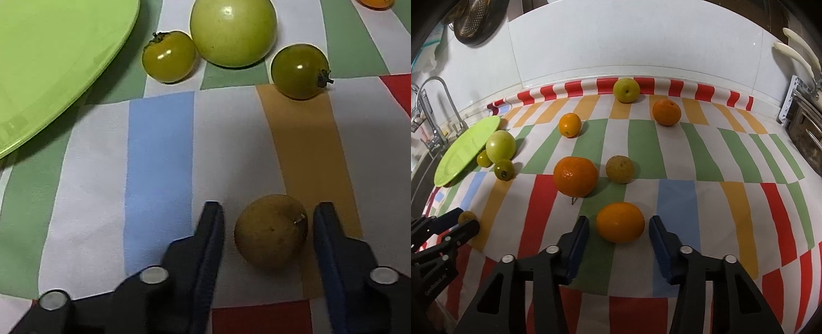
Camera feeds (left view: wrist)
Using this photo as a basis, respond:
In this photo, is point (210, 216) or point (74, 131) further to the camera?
point (74, 131)

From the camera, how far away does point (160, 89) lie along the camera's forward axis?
0.612ft

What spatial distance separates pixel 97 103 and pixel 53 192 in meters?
0.06

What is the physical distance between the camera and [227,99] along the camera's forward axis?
6.86 inches

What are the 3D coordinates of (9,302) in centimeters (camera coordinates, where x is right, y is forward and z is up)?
(-9.4, 13.3, -6.5)

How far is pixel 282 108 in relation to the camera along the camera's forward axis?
165 mm

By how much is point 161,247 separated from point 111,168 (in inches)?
1.93

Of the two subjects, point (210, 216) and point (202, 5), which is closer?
point (210, 216)

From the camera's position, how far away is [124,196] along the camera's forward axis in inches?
6.06

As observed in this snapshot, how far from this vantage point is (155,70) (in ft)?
0.58

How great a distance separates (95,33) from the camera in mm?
212

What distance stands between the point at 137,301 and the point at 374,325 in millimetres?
54

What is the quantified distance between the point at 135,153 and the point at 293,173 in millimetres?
76

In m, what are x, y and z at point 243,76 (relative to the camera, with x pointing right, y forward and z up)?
(0.020, 0.181, 0.049)

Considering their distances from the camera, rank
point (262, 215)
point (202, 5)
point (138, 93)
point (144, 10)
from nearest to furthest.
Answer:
point (262, 215) < point (202, 5) < point (138, 93) < point (144, 10)

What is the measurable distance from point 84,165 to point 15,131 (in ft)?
0.16

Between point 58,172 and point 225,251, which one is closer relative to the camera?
point 225,251

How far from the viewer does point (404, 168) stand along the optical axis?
0.14m

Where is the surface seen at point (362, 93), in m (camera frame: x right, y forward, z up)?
(0.081, 0.162, 0.038)

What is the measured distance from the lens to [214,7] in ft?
0.53

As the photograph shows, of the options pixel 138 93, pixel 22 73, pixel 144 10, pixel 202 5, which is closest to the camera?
pixel 202 5

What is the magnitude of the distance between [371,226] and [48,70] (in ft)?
0.69

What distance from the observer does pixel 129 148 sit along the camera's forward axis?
0.552ft
